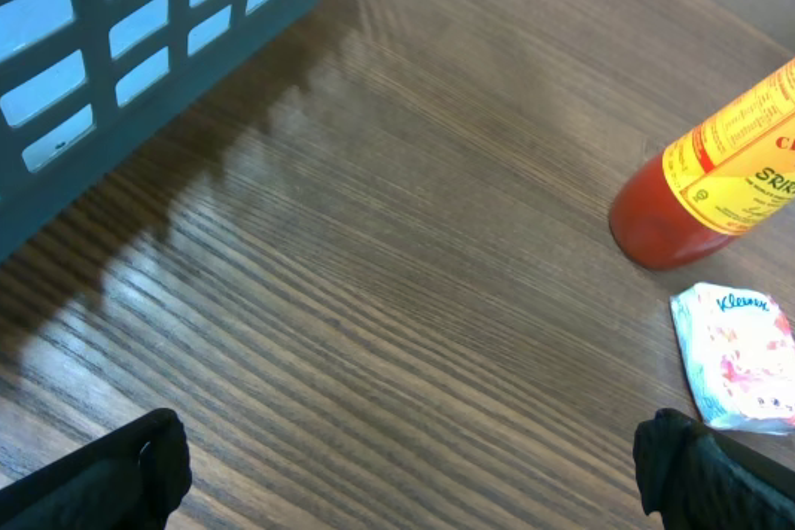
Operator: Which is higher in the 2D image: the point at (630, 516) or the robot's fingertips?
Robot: the robot's fingertips
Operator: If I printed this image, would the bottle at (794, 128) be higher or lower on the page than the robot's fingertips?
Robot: higher
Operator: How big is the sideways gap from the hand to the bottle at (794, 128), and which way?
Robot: right by 15.5 centimetres
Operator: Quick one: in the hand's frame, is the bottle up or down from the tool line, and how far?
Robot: up by 3.5 centimetres
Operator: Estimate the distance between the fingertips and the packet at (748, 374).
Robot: 21.6 centimetres
